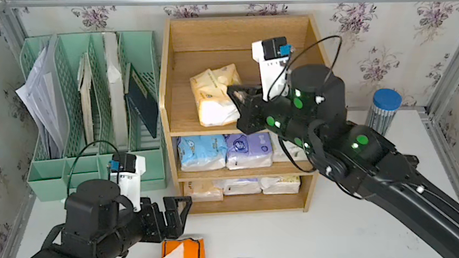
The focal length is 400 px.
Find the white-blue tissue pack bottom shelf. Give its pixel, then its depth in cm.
(243, 185), 97.9 cm
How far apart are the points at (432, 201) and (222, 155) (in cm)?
46.1
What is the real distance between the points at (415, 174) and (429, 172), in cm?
66.7
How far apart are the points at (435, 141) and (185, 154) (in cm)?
77.7
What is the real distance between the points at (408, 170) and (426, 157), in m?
0.696
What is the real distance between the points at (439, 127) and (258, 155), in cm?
73.7
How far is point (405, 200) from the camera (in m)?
0.479
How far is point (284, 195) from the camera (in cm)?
100.7
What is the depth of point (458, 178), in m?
1.131
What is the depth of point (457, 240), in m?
0.451
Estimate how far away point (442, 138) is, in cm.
123.2
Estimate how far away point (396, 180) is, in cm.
49.1
